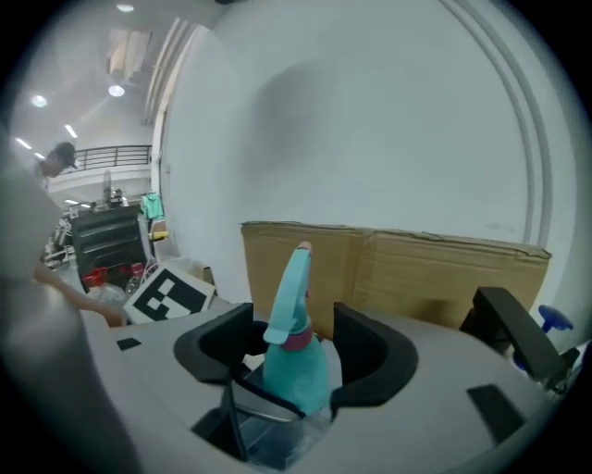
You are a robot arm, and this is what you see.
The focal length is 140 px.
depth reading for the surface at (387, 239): 16.7cm
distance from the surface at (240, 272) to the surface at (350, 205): 39.3cm
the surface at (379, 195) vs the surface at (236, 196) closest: the surface at (379, 195)
